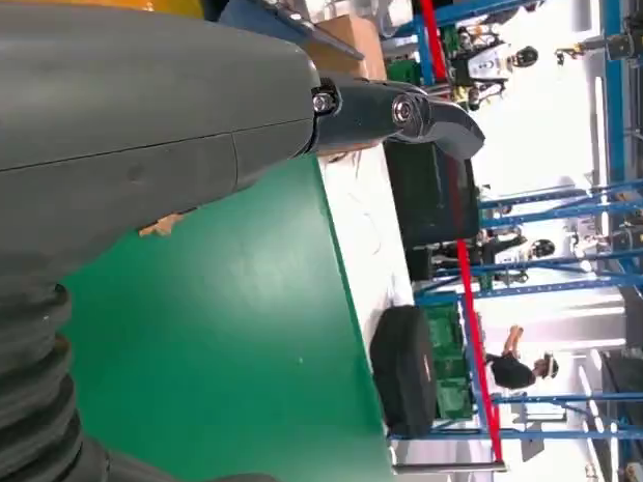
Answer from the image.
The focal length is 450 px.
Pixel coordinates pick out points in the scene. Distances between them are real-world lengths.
* **pixel <439, 162> / pixel <438, 324> distance:** 3.5 feet.
* **pixel <469, 207> / pixel <104, 429> distance:** 4.9 feet.
* **pixel <179, 468> / pixel <472, 225> distance:** 4.7 feet.
* **pixel <469, 207> depth estimate:** 5.4 feet.
